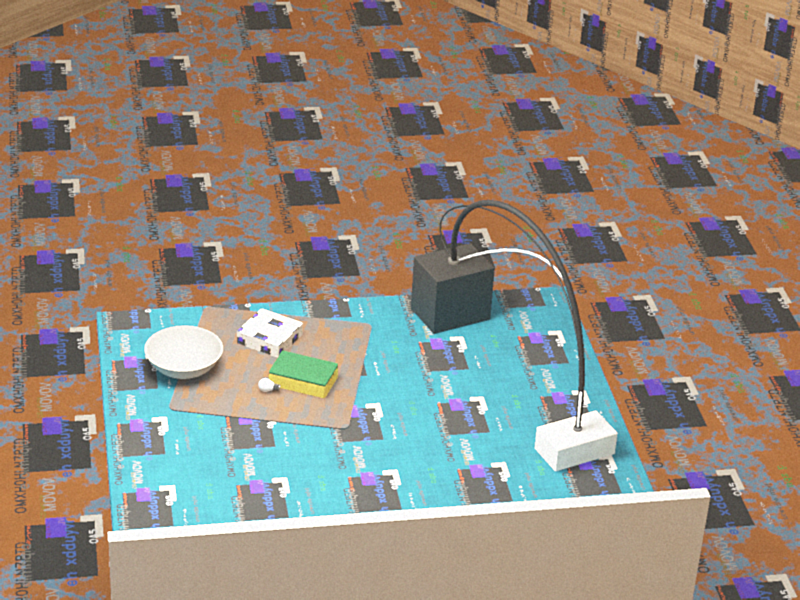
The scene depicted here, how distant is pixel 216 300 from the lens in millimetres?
5293

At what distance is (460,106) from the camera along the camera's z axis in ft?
20.549

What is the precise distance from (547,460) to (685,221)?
2573 millimetres

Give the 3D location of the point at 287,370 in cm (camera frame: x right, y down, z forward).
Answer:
(-19.4, 12.2, 341.6)

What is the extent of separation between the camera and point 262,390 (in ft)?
11.172

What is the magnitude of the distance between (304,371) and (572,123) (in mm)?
2956

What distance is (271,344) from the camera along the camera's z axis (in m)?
3.490

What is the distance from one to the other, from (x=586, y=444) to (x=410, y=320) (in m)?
0.495

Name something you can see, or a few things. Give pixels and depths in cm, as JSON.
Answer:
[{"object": "sponge", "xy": [304, 374], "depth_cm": 340.9}]

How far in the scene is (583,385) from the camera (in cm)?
327.0

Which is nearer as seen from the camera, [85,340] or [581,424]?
[581,424]

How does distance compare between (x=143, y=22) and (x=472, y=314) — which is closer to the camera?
(x=472, y=314)

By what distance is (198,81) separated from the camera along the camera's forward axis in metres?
6.320

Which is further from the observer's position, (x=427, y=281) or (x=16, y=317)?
(x=16, y=317)

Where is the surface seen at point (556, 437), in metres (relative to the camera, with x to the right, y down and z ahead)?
(0.259, 0.228, 3.274)

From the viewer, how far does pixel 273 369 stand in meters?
3.417

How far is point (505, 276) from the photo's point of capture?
545.8 centimetres

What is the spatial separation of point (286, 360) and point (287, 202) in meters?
2.324
